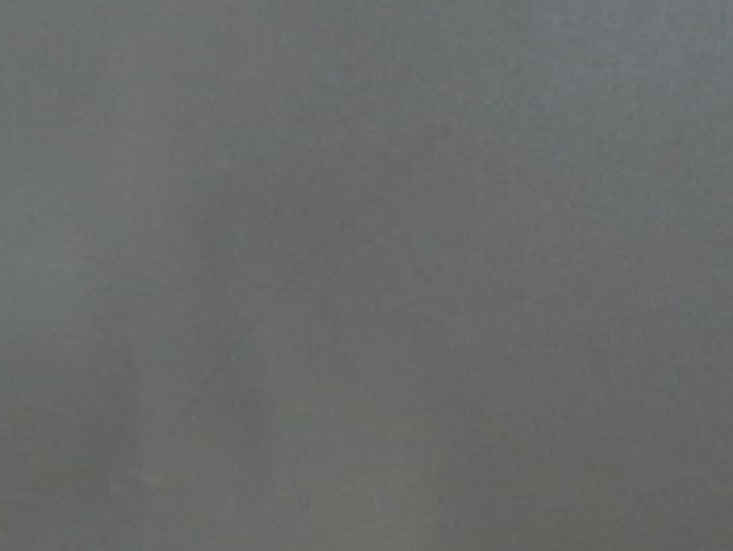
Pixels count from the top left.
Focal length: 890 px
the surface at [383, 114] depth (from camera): 11.2 in.
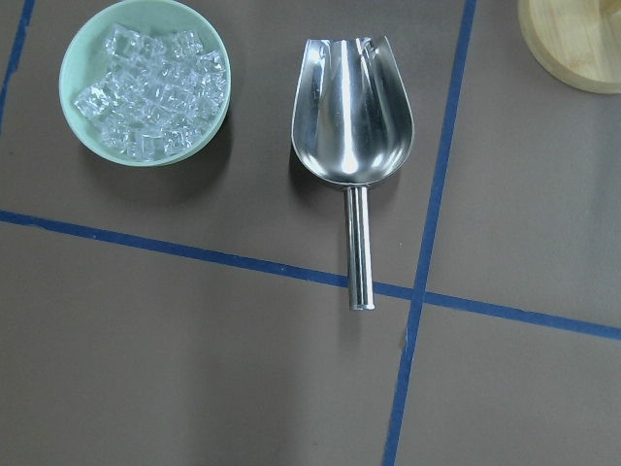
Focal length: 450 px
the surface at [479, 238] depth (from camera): 15.2 in.
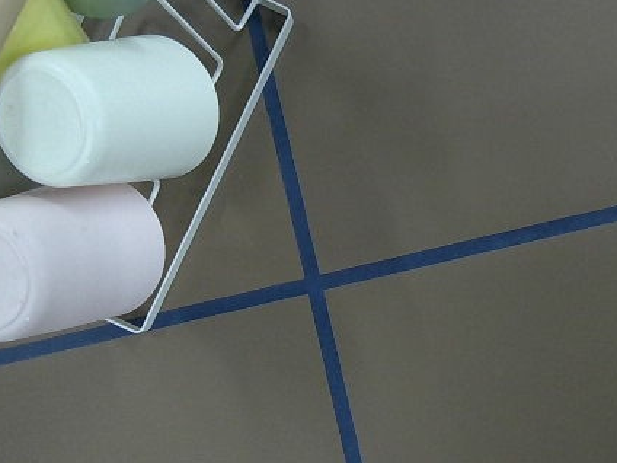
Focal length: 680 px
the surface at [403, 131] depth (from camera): 17.1 in.
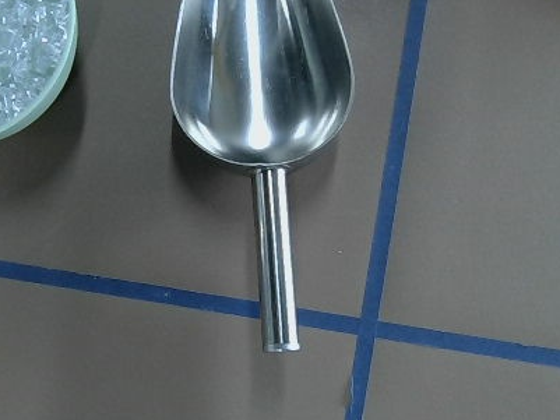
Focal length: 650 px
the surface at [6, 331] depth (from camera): 14.3 in.
